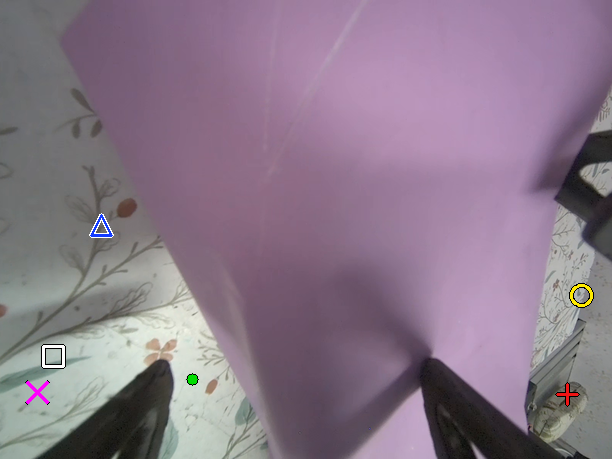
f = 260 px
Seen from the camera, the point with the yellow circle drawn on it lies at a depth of 0.479 m.
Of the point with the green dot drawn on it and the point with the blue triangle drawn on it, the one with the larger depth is the point with the green dot drawn on it.
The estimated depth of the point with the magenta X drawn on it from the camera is 0.100 m.
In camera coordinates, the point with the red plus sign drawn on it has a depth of 0.502 m.
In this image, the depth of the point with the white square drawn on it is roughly 0.100 m.
